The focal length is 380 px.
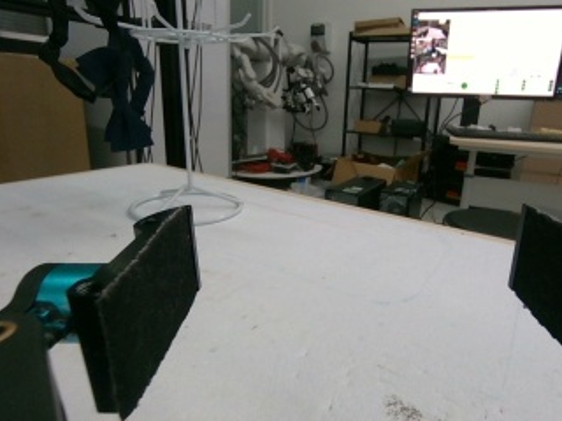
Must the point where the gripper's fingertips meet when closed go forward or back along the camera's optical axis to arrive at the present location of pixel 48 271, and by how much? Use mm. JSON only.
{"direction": "back", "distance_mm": 34}

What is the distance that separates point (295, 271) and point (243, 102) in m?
2.88

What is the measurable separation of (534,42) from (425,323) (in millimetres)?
1638

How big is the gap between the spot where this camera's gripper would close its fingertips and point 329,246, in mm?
279

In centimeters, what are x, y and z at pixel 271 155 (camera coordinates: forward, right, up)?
(317.7, -7.1, 45.7)

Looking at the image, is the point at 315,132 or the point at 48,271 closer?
the point at 48,271

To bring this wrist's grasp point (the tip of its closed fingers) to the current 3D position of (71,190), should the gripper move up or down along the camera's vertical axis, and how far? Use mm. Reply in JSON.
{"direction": "up", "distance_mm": 37}

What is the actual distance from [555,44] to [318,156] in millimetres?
2293

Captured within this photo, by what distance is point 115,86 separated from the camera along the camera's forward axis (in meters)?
0.42

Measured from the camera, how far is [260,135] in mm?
3240

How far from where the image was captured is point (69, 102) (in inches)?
77.15

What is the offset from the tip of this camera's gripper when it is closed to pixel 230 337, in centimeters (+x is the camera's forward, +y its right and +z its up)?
(13.5, -5.0, -7.3)

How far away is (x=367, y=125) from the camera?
3036 mm

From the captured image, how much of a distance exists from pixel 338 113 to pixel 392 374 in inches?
133.69

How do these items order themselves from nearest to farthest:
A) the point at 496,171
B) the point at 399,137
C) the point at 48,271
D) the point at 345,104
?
the point at 48,271 < the point at 496,171 < the point at 399,137 < the point at 345,104

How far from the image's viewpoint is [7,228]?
16.69 inches

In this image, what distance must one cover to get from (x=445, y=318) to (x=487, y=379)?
61mm

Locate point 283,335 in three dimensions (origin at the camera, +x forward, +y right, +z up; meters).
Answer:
(0.247, 0.002, -0.081)

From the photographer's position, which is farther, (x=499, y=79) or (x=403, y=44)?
(x=403, y=44)

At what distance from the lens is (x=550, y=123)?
199.6cm

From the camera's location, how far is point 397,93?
3131mm

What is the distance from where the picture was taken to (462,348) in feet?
0.76

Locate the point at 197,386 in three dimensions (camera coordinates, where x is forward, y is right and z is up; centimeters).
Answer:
(20.5, -4.4, -9.3)

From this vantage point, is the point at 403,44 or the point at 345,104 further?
the point at 345,104

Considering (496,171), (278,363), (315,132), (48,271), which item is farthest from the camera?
(315,132)

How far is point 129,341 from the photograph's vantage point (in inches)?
2.69

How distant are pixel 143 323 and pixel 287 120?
360.8cm
